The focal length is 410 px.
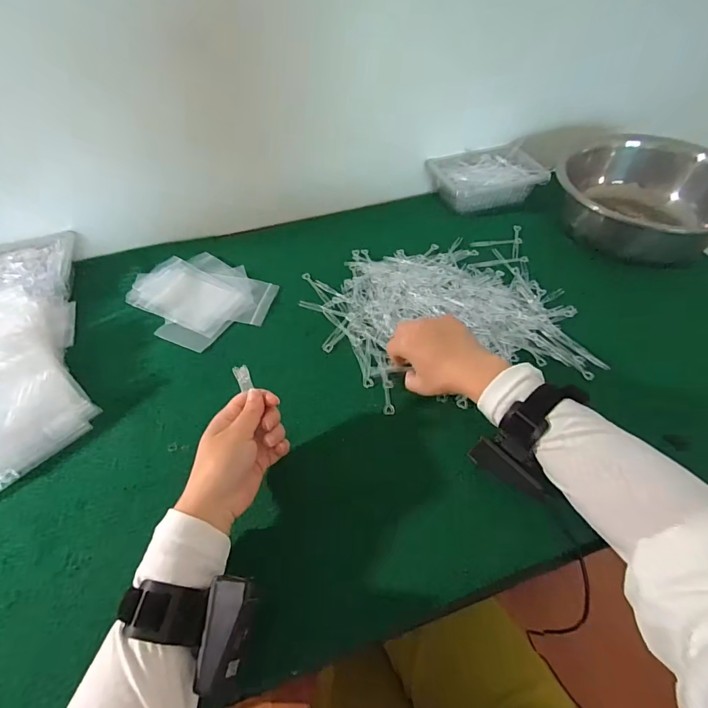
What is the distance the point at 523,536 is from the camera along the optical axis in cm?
36.5

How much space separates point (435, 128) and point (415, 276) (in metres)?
0.476

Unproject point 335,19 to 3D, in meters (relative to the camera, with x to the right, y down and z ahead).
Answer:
(-0.036, -0.651, 0.797)

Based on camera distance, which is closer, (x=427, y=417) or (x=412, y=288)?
(x=427, y=417)

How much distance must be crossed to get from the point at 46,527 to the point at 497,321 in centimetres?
53.7

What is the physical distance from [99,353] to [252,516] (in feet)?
1.017

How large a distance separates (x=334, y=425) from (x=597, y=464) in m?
0.250

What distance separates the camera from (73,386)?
1.500ft

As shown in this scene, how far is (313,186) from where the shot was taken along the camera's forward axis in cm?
95.2

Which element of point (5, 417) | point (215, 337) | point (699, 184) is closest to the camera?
point (5, 417)

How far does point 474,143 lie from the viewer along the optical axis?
857 mm

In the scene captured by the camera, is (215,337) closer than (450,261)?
Yes

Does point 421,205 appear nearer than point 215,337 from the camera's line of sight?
No

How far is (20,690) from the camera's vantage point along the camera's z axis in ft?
1.017

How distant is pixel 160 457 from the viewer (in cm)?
43.1

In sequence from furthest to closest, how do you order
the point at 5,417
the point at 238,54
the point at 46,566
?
1. the point at 238,54
2. the point at 5,417
3. the point at 46,566

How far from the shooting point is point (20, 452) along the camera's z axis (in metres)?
0.420

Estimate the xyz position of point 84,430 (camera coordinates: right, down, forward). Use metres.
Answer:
(-0.297, 0.085, 0.451)

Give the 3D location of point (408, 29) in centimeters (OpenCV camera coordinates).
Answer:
(10.6, -63.0, 79.5)

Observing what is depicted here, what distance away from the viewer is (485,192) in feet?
2.164

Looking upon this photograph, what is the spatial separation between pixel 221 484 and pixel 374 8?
35.53 inches

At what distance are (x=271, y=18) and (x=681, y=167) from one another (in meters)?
0.763

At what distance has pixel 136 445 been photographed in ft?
1.449
